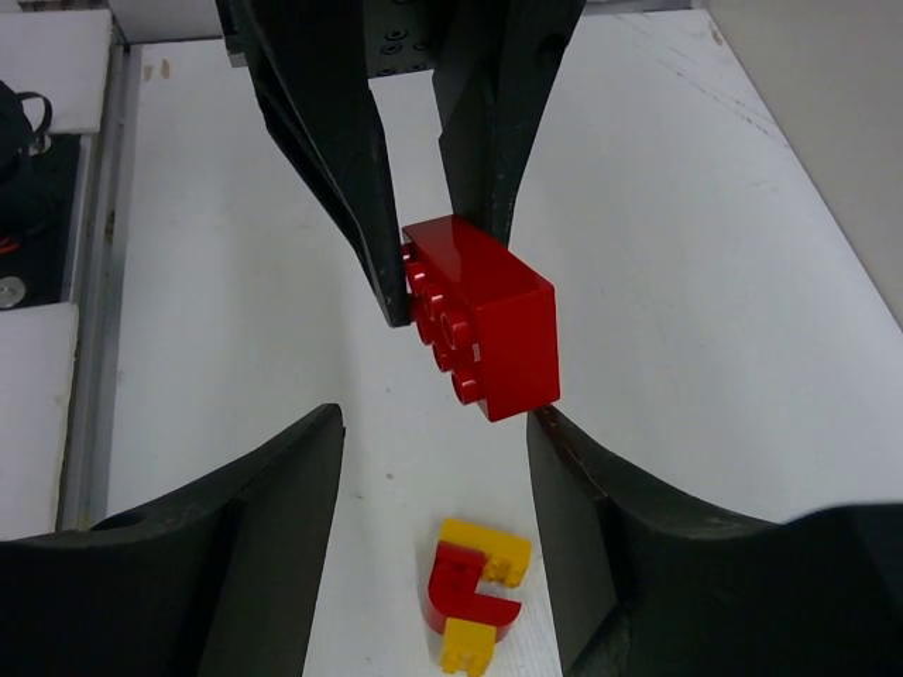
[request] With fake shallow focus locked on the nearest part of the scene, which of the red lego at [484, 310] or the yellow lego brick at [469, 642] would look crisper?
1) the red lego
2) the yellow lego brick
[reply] 1
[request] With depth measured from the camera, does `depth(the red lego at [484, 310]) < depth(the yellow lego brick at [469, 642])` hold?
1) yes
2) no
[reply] 1
